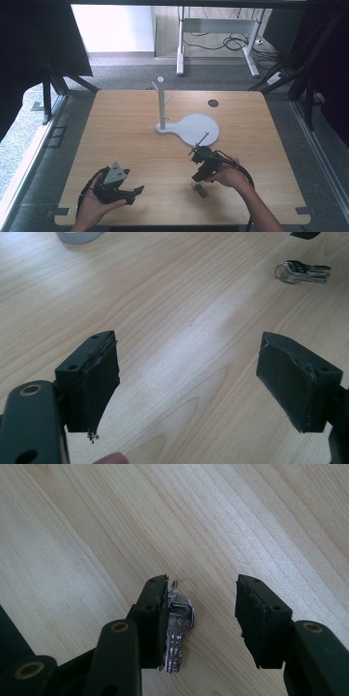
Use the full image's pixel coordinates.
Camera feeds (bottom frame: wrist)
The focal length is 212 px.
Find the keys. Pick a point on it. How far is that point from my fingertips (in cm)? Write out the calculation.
Where the fingertips would meet: pixel (201, 592), depth ≈ 11.2 cm
Keys: pixel (177, 631), depth ≈ 14.5 cm
Forward = object depth - fingertip depth = 14.5 - 11.2 = 3.3 cm
Right of the fingertips ≈ -1.4 cm
Down from the fingertips ≈ 2.9 cm
Straight-line distance = √(forward² + right² + down²) = √(3.3² + (-1.4)² + 2.9²) = 4.6 cm
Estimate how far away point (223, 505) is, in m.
0.149
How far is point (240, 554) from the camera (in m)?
0.149
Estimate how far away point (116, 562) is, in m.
0.159
